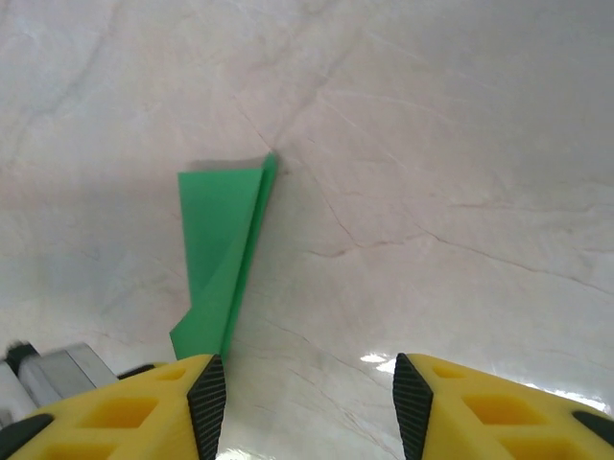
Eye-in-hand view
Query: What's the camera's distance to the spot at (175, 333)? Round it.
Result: Approximately 28 centimetres.
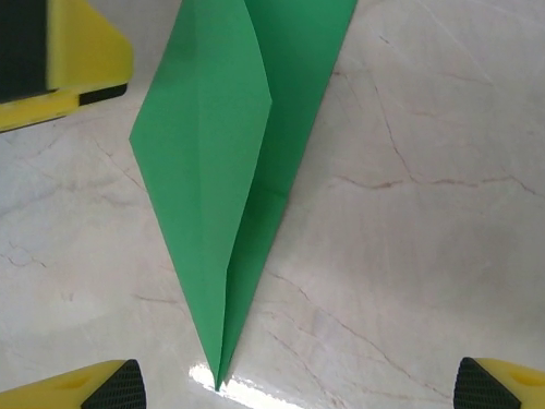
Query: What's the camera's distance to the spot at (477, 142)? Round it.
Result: Approximately 16 centimetres.
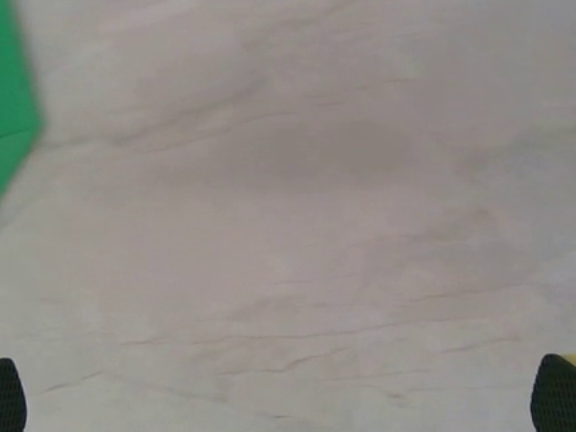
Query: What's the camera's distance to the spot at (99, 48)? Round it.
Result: Approximately 29 centimetres.
